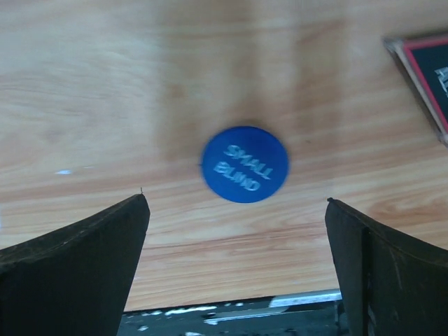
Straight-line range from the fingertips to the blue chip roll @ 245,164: 2.5cm.
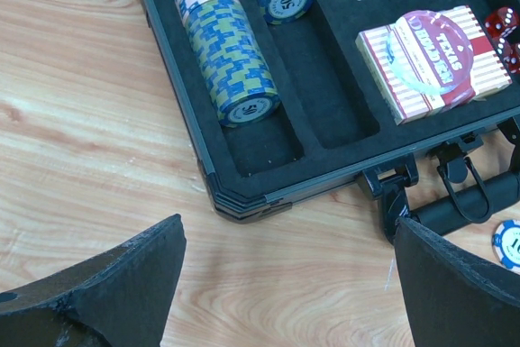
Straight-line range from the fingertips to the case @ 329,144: 11.5cm.
